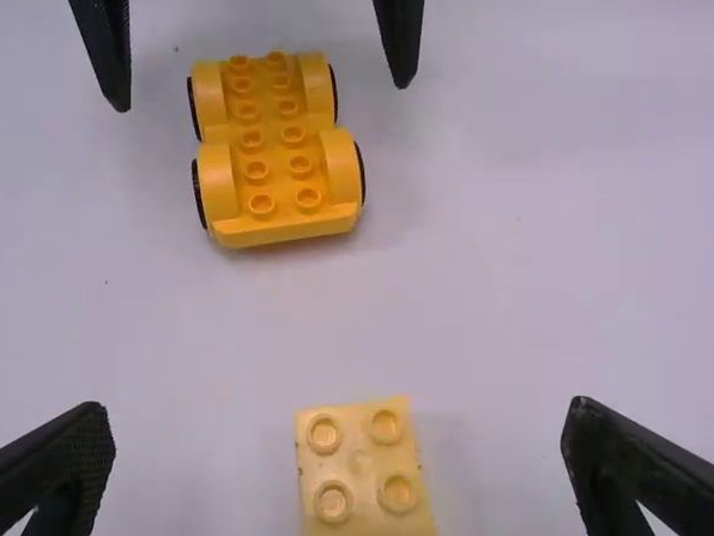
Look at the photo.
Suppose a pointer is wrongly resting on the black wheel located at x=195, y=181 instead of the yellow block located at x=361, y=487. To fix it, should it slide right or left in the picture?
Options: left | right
right
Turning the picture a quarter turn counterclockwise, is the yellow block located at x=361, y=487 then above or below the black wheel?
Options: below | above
above
